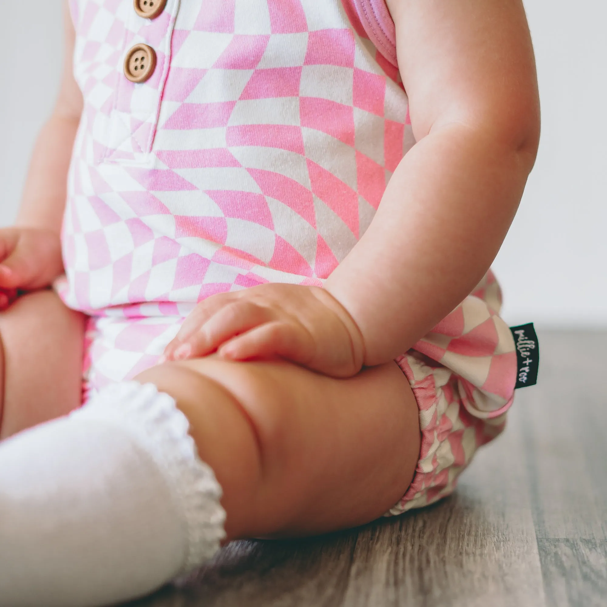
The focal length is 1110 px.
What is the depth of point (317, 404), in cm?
40.6
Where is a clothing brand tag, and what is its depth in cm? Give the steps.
Location: (526, 354)
Edges: (524, 324), (527, 385)
Span in pixels = √((527 - 524)² + (385 - 324)²) = 61 px
Actual span ≈ 2.9 cm
Depth = focal length × actual span / span in pixels = 1110 × 2.9 / 61 = 52.8 cm
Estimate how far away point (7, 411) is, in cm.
52.2
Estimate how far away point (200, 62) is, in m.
0.502
